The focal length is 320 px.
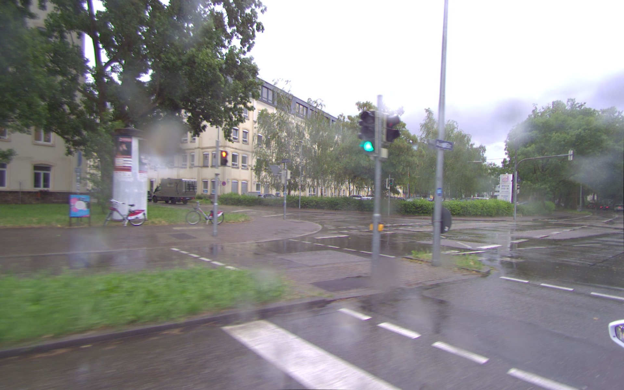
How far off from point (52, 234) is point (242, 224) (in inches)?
273

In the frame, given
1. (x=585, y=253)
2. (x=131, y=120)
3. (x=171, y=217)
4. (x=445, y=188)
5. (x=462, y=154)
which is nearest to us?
(x=585, y=253)

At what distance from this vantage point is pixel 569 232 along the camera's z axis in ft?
51.0

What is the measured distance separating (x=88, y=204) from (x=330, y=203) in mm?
23448

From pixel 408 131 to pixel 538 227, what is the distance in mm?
14563

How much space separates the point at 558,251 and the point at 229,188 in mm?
38270

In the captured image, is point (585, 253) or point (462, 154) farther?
point (462, 154)

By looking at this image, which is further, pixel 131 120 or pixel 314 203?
pixel 314 203

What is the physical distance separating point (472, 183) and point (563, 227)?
63.5 metres

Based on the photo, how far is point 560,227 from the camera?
1761 centimetres

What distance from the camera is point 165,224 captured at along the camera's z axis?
13949 mm

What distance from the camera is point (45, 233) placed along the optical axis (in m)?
10.5

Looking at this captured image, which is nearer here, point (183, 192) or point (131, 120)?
point (131, 120)

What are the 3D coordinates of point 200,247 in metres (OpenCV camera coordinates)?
(-5.34, 2.25, 15.00)

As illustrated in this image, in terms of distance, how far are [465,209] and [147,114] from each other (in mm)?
28237

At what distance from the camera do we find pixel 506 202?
32.6 m

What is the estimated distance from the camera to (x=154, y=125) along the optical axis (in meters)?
24.3

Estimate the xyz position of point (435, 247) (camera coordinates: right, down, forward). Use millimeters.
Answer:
(2784, 1103, 7381)

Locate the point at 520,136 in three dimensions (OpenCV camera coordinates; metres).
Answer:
(26.65, -7.55, 41.45)

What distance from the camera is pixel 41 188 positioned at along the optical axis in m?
27.1

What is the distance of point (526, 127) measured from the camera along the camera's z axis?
137ft

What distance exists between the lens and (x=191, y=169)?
48.1m

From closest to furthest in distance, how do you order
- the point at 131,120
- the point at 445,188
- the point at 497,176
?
the point at 131,120 < the point at 497,176 < the point at 445,188
